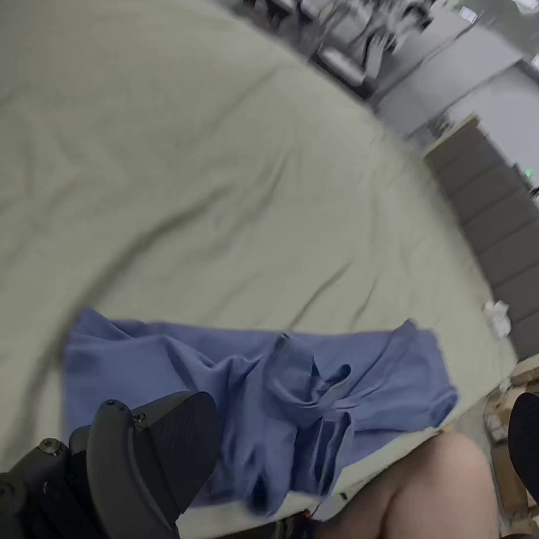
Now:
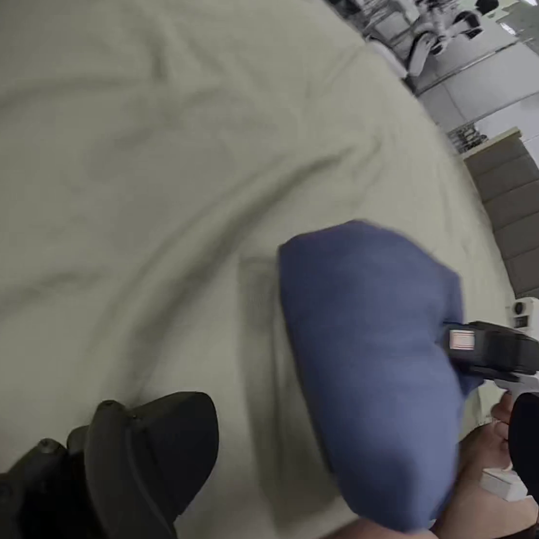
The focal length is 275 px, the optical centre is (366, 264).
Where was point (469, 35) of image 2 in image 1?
[421, 27]
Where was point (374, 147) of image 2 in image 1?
[263, 177]
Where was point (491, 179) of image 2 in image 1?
[454, 171]
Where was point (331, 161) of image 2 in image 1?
[192, 212]
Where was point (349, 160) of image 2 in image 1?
[219, 204]
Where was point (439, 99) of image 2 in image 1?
[403, 97]
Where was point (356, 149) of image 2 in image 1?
[233, 188]
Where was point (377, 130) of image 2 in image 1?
[275, 156]
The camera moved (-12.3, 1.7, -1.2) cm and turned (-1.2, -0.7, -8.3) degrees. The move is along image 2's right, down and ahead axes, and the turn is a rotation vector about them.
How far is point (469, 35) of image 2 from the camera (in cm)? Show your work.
Same point in image 1: (421, 27)
Lens distortion: too large to triangulate
Depth ≈ 189.1 cm
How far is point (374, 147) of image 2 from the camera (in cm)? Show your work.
Same point in image 1: (263, 177)
Lens distortion: too large to triangulate
Depth ≈ 34.4 cm
